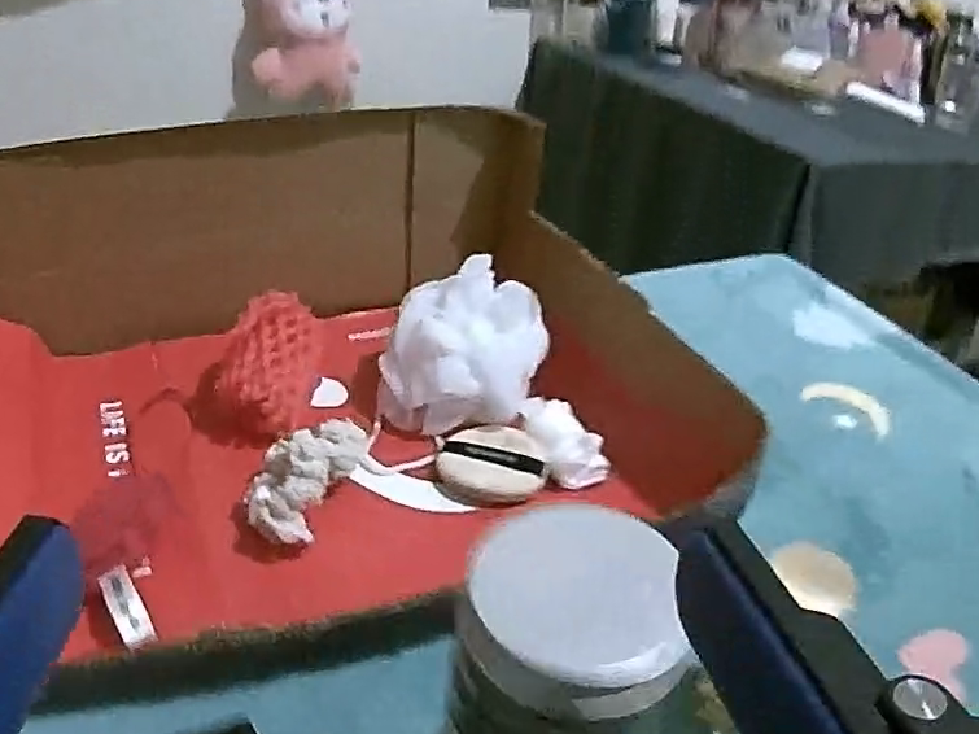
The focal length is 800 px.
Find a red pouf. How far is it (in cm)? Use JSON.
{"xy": [269, 366], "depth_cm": 39.8}
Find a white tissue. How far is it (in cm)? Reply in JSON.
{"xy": [463, 354], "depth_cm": 40.8}
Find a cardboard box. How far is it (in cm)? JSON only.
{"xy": [110, 244], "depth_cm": 45.3}
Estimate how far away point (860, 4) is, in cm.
141.3
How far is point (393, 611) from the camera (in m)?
0.278
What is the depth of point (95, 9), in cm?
111.4
